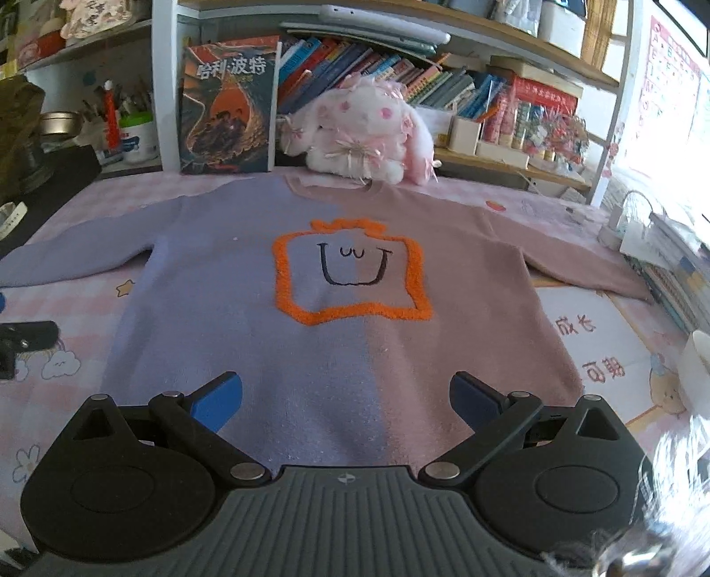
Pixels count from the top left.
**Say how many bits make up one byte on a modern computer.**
Eight bits

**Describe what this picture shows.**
A two-tone garment with an orange-outlined smiling face is spread on a pink checked surface in front of cluttered shelves, with black gripper jaws in the foreground.

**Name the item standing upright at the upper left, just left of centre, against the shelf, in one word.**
Book

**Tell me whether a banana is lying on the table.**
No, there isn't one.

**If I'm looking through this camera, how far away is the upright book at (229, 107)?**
44.4 cm.

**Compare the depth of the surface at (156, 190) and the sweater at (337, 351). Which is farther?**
The surface at (156, 190).

